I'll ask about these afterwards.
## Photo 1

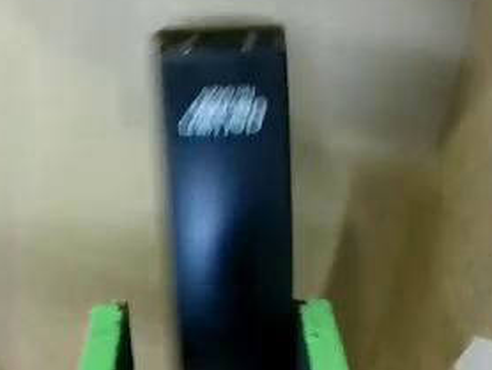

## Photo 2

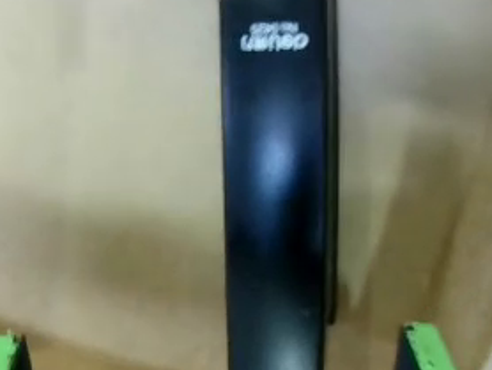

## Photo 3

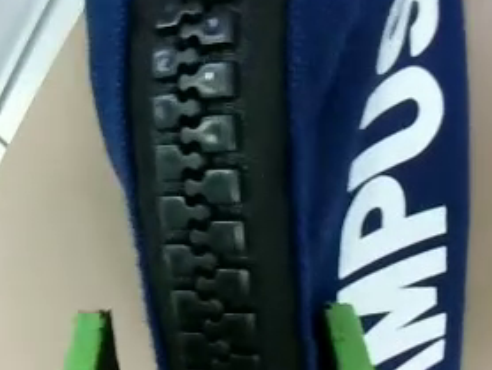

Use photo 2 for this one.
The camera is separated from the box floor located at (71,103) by 0.21 metres.
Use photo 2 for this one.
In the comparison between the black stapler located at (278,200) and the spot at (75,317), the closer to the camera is the black stapler located at (278,200).
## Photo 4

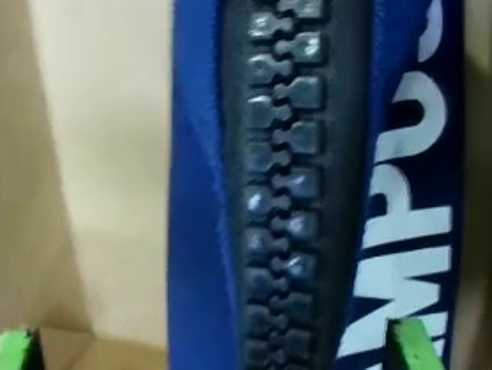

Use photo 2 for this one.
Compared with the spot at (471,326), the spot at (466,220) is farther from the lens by 0.04 metres.
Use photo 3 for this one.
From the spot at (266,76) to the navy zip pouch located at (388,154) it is 0.05 metres.
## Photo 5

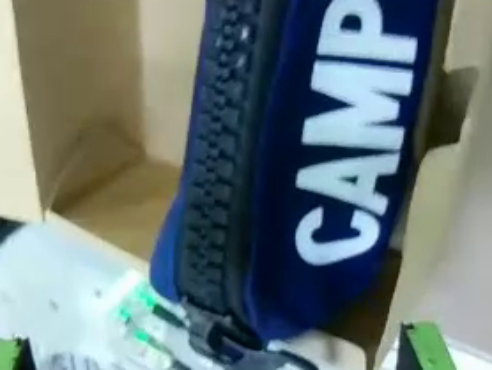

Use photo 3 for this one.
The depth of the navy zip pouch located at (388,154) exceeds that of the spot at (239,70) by 0.04 metres.
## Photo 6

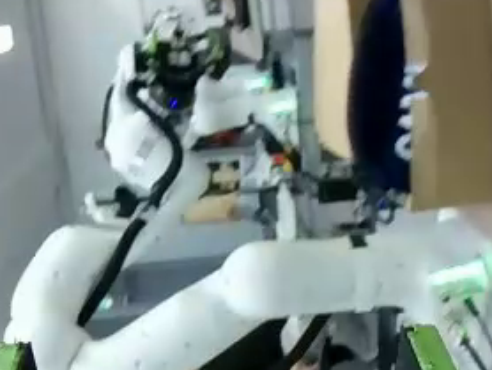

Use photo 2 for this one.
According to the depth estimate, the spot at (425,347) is 0.13 metres from the camera.
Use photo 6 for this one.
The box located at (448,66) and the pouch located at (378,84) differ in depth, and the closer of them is the box.
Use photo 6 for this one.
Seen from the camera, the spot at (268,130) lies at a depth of 2.55 metres.
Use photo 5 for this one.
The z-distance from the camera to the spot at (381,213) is 0.22 metres.
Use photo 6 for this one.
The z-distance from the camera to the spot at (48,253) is 1.00 metres.
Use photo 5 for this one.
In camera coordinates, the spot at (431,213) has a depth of 0.21 metres.
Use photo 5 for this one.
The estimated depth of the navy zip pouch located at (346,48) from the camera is 0.18 metres.
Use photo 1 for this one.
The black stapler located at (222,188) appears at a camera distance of 0.15 metres.
